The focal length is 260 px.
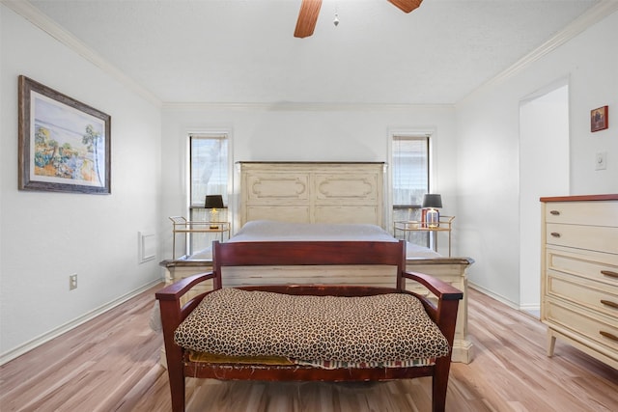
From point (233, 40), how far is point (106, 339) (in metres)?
2.74

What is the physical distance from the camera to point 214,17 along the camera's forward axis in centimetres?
207

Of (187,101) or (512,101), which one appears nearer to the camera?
(512,101)

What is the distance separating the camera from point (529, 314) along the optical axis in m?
2.61

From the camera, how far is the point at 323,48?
2.46m

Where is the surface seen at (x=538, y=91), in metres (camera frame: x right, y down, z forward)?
(2.24, -1.12, 2.58)

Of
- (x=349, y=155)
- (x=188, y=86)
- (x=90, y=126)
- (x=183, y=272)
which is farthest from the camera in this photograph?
(x=349, y=155)

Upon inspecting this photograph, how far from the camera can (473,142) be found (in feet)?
11.5

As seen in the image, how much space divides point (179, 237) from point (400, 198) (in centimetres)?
328

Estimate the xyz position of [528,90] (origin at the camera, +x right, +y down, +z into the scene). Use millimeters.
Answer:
(2235, -1179, 2684)

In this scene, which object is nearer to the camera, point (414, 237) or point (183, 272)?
point (183, 272)

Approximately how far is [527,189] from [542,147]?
478 mm

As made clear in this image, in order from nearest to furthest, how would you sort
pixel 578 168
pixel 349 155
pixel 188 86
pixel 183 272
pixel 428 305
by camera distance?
pixel 428 305 < pixel 183 272 < pixel 578 168 < pixel 188 86 < pixel 349 155

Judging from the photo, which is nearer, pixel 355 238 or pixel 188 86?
pixel 355 238

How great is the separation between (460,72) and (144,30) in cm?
315

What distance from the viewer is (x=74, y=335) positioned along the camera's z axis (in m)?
2.21

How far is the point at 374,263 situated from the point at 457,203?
286 centimetres

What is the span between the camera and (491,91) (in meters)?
3.18

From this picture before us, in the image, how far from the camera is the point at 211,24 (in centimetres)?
214

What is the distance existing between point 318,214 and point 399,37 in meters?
2.18

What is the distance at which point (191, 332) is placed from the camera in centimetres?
116

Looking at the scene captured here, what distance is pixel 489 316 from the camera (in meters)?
2.55

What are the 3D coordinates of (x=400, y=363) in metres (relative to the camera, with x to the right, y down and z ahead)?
(0.40, 0.69, 1.15)
